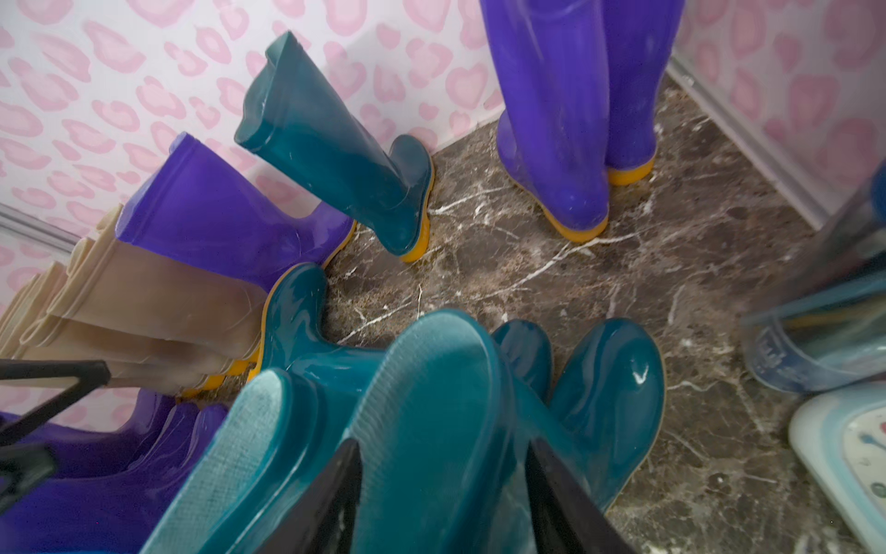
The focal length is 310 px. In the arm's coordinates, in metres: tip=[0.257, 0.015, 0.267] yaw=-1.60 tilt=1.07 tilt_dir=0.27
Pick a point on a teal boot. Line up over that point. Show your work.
Teal boot: pixel (300, 129)
Where the gripper would land: (571, 467)
Gap right in the image ~ -0.166 m
Gap up in the image ~ 0.266 m
Image right, in the arm's axes = (cos(yaw), sin(yaw)) = (cos(-1.60), sin(-1.60)) = (-0.029, -1.000)
Image up, in the arm's axes = (-sin(yaw), cos(yaw)) = (1.000, -0.029)
Move = gap right * image right + gap up * image up = -0.166 * (-0.029, -1.000) + 0.266 * (1.000, -0.029) = (0.271, 0.158) m
Target = tip + move = (0.257, 0.015) + (0.271, 0.158) = (0.528, 0.173) m
Distance to move = sqrt(0.271**2 + 0.158**2) = 0.314 m
Already lined up (within 0.02 m)? 0.314 >= 0.02, so no
